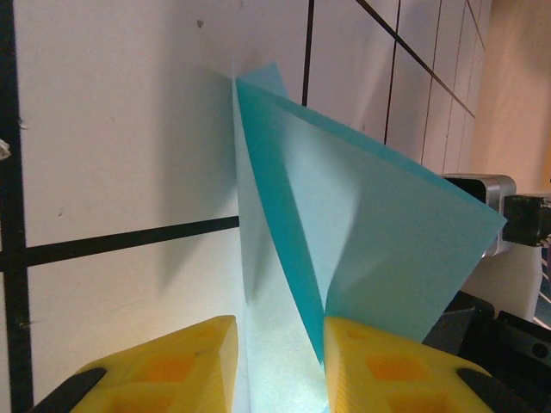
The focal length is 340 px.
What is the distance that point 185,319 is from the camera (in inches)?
4.05

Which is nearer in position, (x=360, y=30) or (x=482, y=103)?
(x=360, y=30)

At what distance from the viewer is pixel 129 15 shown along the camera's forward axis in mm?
76

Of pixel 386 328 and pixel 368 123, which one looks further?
pixel 368 123

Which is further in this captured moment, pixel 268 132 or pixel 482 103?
pixel 482 103

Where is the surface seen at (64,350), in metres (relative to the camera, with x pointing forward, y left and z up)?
(0.075, 0.047, -0.032)

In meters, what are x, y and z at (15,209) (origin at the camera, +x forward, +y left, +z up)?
(0.064, 0.049, 0.000)

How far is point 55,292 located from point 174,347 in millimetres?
28

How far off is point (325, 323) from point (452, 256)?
36mm

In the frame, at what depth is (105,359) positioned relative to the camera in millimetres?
68

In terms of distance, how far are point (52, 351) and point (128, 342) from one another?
1.9cm

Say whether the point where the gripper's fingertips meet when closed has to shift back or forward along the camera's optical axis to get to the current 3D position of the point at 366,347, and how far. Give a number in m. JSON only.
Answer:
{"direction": "back", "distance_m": 0.021}

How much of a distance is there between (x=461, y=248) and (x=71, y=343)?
0.090 m

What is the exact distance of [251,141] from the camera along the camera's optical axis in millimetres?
100

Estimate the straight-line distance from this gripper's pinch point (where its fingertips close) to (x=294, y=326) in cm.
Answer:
1.3

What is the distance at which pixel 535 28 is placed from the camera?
0.522m

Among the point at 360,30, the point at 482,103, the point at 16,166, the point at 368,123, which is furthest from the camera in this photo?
the point at 482,103

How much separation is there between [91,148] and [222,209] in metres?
0.044

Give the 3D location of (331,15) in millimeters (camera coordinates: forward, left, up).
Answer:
(145, -25, 83)

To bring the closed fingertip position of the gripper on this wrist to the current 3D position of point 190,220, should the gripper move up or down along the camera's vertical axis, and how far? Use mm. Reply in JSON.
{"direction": "up", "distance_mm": 31}

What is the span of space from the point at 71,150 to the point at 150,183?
2.0cm

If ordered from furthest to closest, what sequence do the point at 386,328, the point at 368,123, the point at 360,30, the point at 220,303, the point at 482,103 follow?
the point at 482,103, the point at 368,123, the point at 360,30, the point at 220,303, the point at 386,328

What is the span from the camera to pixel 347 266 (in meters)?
0.090

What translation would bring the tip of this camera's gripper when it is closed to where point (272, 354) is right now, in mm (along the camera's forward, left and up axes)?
(23, 2, -16)

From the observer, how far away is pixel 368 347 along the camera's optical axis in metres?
0.073

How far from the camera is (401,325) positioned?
8.4 centimetres

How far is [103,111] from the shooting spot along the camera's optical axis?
75 millimetres
